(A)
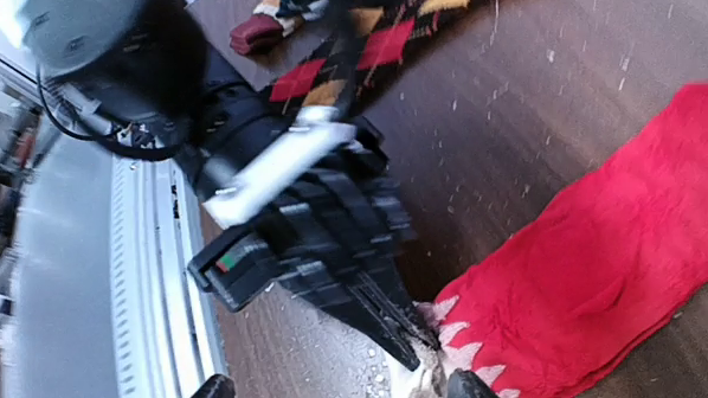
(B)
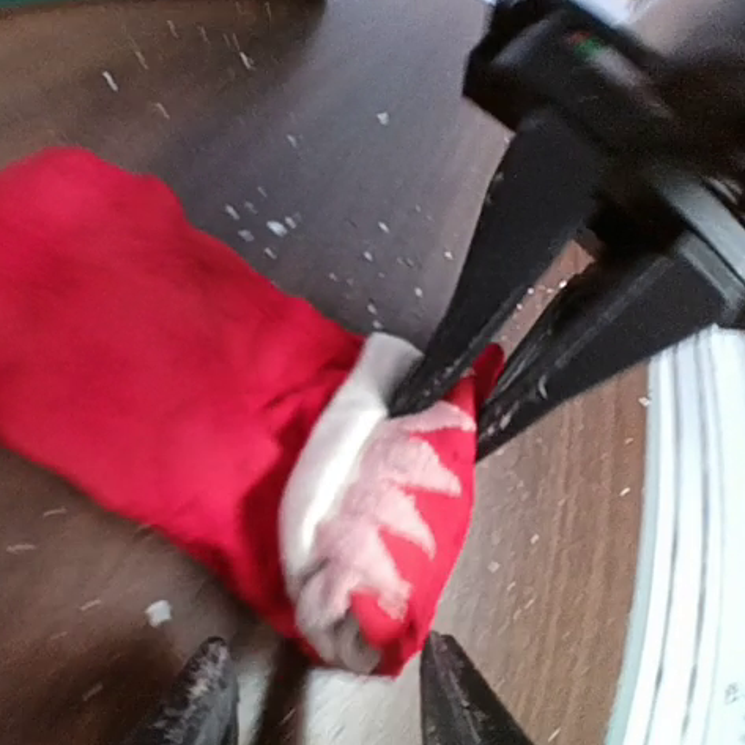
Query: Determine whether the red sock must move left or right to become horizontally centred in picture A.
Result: Left.
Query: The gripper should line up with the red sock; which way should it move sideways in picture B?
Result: Left.
